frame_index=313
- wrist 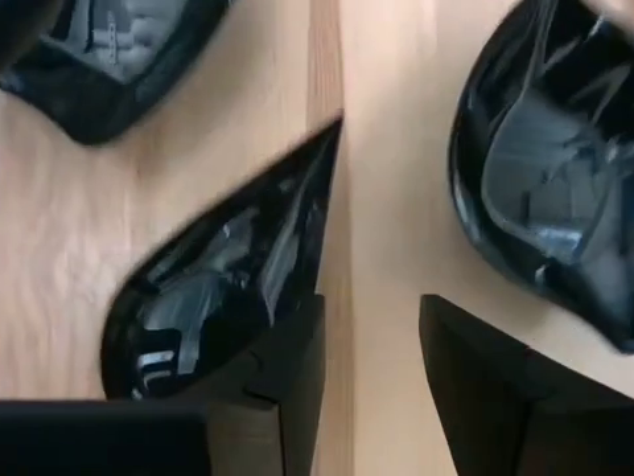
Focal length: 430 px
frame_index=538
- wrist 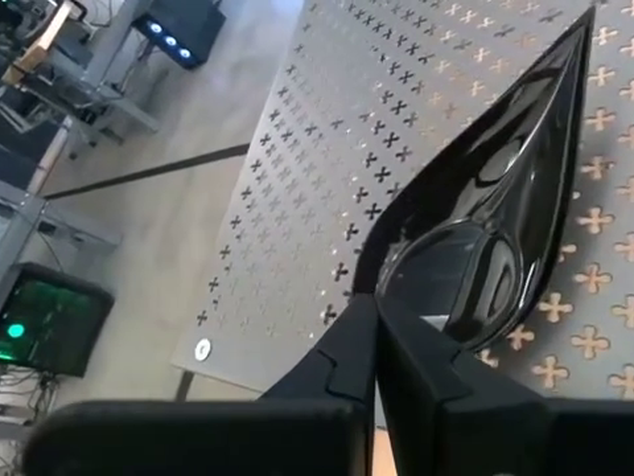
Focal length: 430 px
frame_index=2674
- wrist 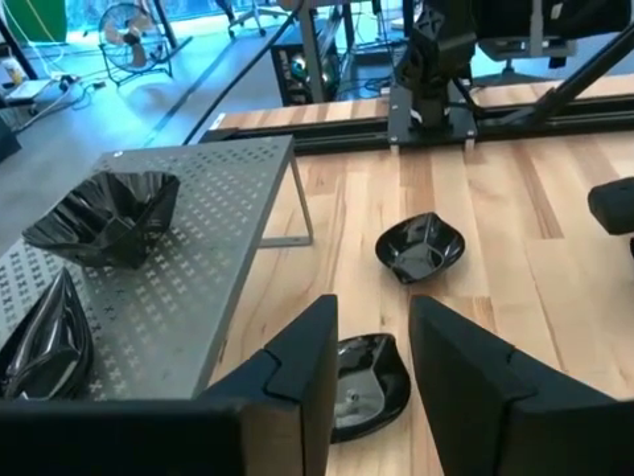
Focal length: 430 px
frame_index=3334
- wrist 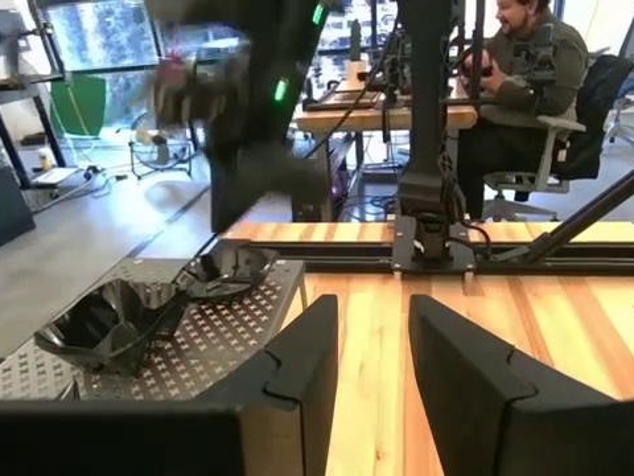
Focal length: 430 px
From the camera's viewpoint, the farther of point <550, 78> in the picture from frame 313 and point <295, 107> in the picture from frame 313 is point <295, 107> in the picture from frame 313.
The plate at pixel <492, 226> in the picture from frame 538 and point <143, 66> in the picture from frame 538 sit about 399 cm from each other.
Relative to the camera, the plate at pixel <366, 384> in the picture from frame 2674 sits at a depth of 34 cm.
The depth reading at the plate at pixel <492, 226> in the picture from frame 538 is 11 cm.
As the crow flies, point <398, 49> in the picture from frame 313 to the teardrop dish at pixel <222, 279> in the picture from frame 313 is 10 cm.
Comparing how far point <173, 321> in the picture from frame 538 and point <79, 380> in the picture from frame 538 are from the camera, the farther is point <79, 380> in the picture from frame 538.
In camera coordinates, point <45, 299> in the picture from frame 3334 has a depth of 222 cm.
